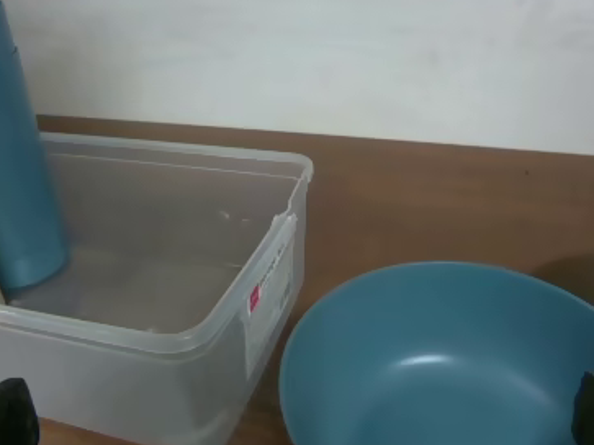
From the lens, the blue bowl at (460, 396) is about 11.7 inches away.
The range from the camera to the surface at (264, 116) is 26.0 inches.
The distance between the camera and the surface at (524, 236) comes out to 17.2 inches.
